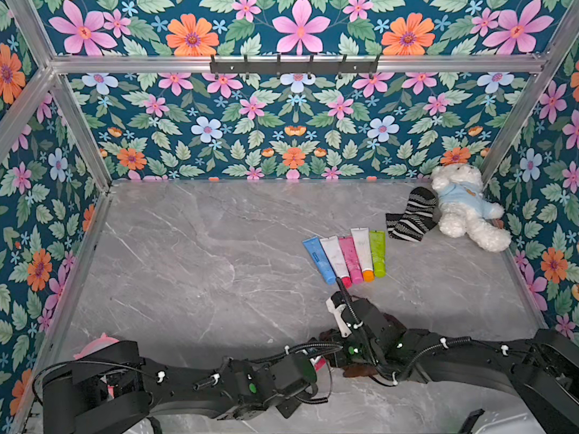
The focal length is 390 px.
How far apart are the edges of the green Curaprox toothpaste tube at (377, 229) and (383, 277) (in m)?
0.144
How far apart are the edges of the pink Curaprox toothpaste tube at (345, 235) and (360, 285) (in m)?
0.149
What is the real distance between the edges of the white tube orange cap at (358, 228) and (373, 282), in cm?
16.4
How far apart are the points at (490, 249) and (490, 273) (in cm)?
6.2
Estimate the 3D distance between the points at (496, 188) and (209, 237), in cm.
87.2
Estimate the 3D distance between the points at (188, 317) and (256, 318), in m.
0.163
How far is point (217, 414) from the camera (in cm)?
57.8
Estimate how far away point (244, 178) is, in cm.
124.9
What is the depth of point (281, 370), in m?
0.649
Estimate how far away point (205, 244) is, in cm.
108.2
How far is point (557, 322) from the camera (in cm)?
94.8
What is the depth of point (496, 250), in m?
1.010
